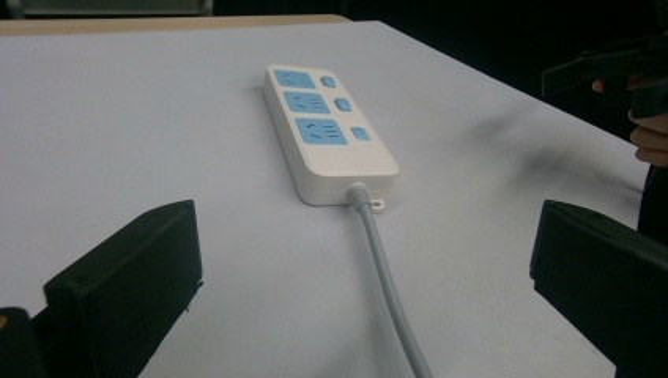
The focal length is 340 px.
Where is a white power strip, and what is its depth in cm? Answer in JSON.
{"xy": [339, 158], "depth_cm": 23.6}
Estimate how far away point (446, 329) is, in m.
0.190
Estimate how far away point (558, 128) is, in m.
0.463
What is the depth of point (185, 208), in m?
0.081
